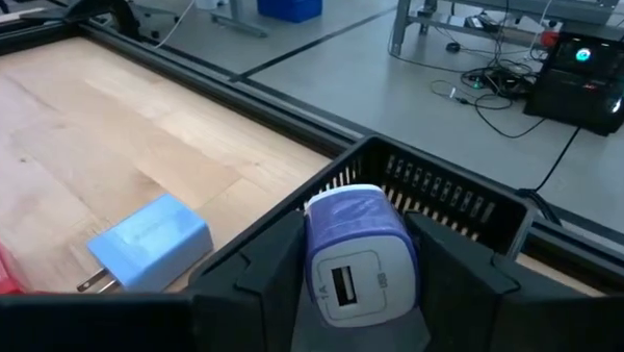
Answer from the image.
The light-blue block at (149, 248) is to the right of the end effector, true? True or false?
False.
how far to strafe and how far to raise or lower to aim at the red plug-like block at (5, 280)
I'd say 17.8 centimetres to the left and 6.3 centimetres down.
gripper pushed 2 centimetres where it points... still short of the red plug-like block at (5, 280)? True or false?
True.
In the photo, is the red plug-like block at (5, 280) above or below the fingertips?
The red plug-like block at (5, 280) appears below the fingertips in the photo.
